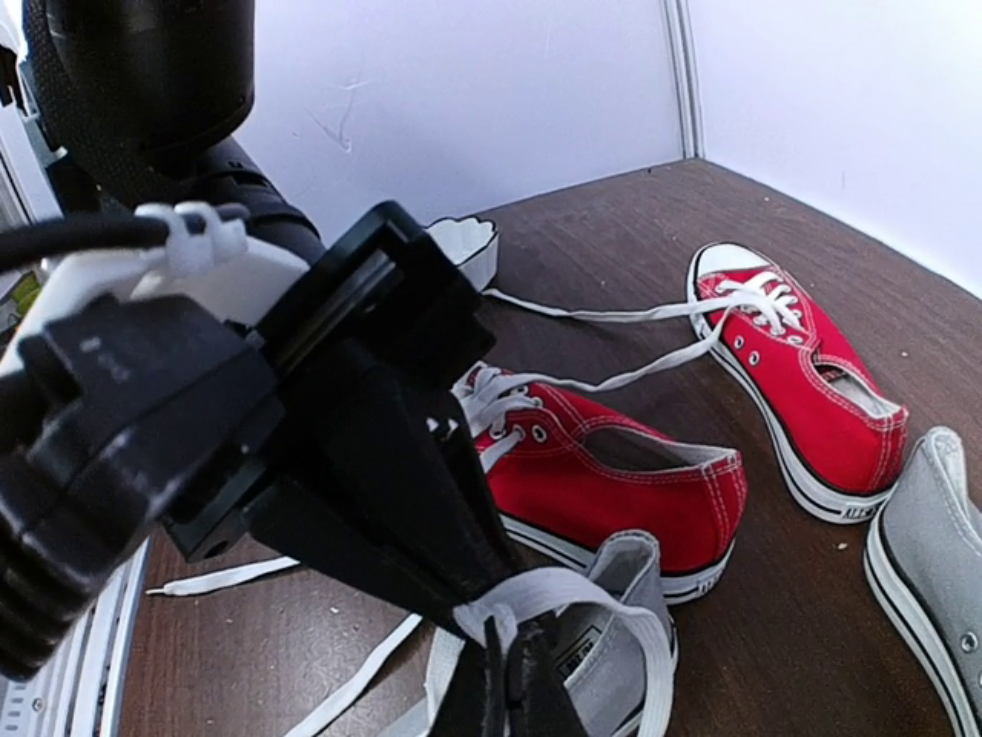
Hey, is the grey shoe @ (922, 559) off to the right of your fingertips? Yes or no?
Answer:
Yes.
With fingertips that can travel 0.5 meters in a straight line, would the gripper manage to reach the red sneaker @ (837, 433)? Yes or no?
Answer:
Yes.
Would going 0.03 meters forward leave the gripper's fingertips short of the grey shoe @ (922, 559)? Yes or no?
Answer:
Yes.
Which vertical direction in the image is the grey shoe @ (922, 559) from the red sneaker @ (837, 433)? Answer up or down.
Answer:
down
